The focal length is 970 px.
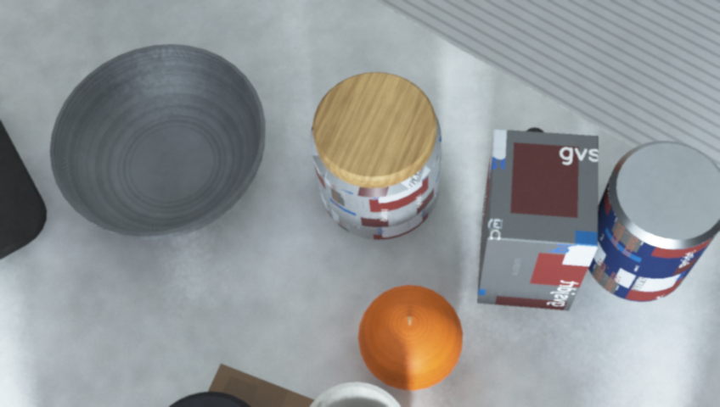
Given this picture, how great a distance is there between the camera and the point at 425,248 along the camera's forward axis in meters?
0.708

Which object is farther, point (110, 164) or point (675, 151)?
point (110, 164)

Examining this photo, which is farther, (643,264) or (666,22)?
(666,22)

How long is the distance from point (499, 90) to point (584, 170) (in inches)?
7.25

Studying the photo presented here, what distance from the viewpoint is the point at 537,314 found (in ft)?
2.240

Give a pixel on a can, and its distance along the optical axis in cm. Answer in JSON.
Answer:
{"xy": [655, 220], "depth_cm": 58.9}

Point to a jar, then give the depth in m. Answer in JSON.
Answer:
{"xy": [377, 154], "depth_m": 0.630}

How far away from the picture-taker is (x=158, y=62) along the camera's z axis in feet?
2.450

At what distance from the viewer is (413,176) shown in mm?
639

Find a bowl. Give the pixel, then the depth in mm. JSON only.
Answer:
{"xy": [158, 142], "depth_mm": 753}

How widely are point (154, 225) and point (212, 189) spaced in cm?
5.2

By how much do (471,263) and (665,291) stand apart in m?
0.135

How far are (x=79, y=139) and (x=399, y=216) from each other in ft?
0.833

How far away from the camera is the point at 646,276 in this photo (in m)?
0.632

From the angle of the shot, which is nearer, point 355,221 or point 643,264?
point 643,264

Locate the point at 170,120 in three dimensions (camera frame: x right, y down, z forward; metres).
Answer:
(-0.149, -0.065, 0.760)

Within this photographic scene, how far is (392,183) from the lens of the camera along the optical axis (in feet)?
2.072

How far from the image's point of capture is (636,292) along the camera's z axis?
0.662 m

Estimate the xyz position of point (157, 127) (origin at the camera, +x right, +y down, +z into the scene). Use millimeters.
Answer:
(-159, -60, 758)

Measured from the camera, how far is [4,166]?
2.446ft

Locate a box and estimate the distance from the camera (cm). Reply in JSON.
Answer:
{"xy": [538, 219], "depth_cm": 57.9}
